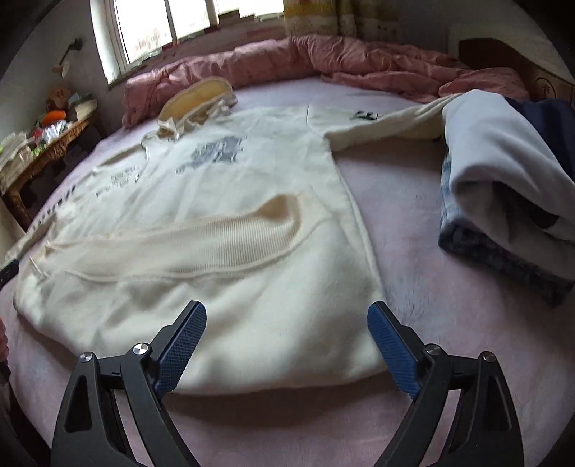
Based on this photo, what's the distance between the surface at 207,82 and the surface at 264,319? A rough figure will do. ~648 millimetres.
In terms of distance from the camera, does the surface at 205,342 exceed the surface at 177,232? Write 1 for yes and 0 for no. 0
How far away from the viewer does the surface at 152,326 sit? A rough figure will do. ~125 millimetres.
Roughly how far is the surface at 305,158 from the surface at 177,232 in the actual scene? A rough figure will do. ~182 millimetres.
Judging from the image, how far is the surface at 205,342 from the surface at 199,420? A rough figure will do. ~57 millimetres.
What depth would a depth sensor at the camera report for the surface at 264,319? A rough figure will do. ~125 millimetres.
